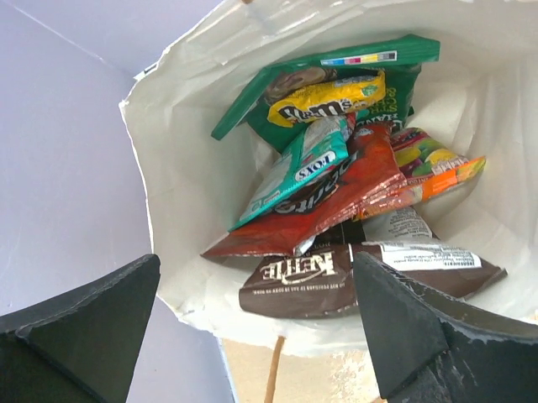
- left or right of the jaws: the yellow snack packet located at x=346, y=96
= right
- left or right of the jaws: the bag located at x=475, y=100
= right
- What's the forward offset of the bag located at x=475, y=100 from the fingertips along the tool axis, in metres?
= 0.239
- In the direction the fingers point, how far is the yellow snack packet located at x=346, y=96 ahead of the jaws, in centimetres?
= 21.0
